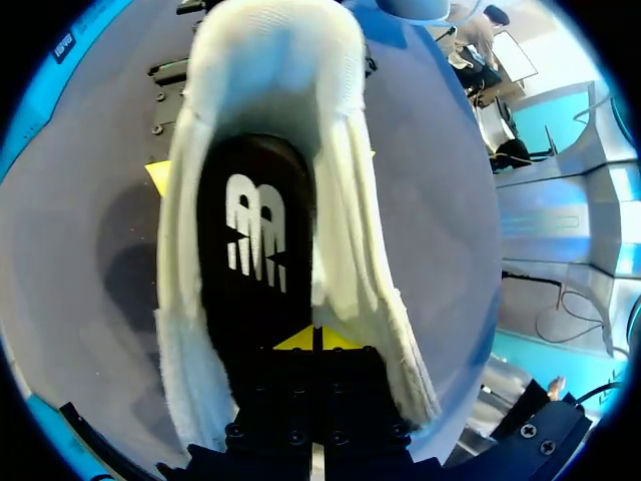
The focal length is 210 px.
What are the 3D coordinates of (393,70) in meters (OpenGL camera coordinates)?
(0.090, 0.212, -0.180)

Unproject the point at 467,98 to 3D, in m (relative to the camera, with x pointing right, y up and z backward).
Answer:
(0.262, 0.259, -0.235)

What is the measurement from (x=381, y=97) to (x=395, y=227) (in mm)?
136

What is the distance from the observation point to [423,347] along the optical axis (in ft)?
0.62

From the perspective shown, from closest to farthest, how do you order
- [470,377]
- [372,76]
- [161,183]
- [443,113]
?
[161,183] < [372,76] < [443,113] < [470,377]

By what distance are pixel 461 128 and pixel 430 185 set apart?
0.14 meters

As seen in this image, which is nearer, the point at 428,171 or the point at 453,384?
the point at 428,171

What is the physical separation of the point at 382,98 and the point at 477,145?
0.19 metres

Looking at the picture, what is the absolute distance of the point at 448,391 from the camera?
0.22 meters

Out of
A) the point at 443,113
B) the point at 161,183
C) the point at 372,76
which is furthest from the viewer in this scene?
the point at 443,113

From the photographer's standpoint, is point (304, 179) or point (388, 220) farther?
point (388, 220)

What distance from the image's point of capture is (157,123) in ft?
0.23

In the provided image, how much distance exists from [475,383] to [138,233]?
518 millimetres

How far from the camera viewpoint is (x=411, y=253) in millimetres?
179

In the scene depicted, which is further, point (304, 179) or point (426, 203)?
point (426, 203)

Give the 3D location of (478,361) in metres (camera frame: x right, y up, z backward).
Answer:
(0.271, -0.197, -0.243)

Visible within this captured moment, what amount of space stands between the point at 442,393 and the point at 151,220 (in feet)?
1.27

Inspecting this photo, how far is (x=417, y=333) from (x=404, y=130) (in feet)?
0.67

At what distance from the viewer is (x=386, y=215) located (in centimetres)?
17.0

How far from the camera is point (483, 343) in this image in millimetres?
242

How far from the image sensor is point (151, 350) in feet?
0.36

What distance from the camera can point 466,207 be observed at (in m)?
0.21

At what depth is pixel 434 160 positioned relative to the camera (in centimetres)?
19.2
